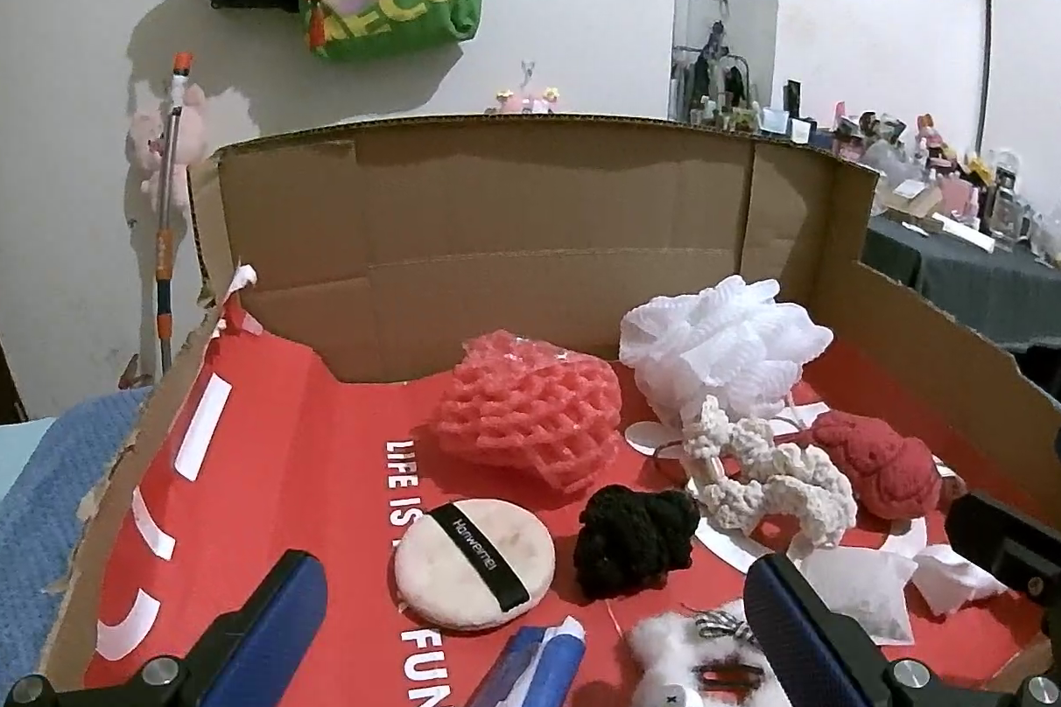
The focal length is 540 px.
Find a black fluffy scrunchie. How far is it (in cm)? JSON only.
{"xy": [635, 537], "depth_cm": 16.0}
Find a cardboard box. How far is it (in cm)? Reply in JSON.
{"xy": [393, 241], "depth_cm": 25.1}
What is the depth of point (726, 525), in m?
0.20
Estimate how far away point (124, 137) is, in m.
0.80
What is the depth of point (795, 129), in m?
1.03
